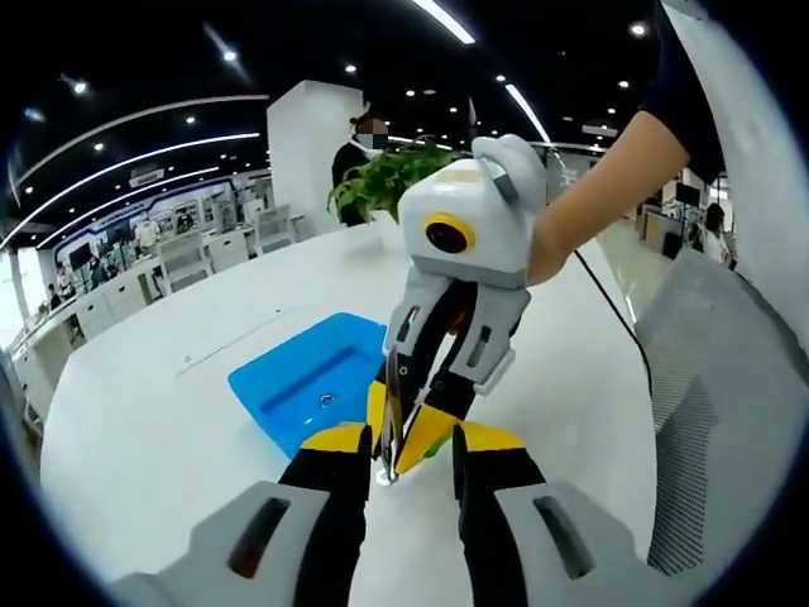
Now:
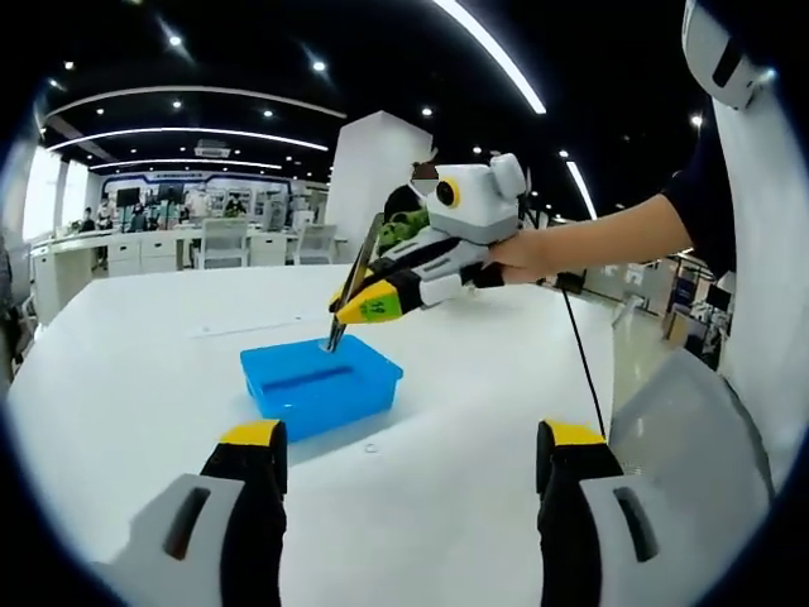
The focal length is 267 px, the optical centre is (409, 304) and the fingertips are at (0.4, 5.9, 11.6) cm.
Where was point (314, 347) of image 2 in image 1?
[306, 339]
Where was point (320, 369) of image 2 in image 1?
[320, 363]
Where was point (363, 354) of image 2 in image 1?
[359, 328]
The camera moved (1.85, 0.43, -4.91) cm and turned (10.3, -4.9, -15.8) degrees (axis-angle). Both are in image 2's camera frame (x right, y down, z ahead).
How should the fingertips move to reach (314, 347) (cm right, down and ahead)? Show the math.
Same point in image 1: (306, 339)
Lens distortion: too large to triangulate
Depth ≈ 34.0 cm
Right of the camera ≈ -12.8 cm
Down from the camera ≈ 5.8 cm
From the fingertips = (right, down, depth) − fingertips = (-12.8, 5.8, 34.0) − (0.4, 5.9, 11.6) = (-13.2, -0.1, 22.4) cm
Between the fingers? no
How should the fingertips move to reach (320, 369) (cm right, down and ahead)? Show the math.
Same point in image 1: (320, 363)
Lens distortion: too large to triangulate
Depth ≈ 35.0 cm
Right of the camera ≈ -12.4 cm
Down from the camera ≈ 9.2 cm
From the fingertips = (right, down, depth) − fingertips = (-12.4, 9.2, 35.0) − (0.4, 5.9, 11.6) = (-12.8, 3.3, 23.4) cm
Between the fingers? no
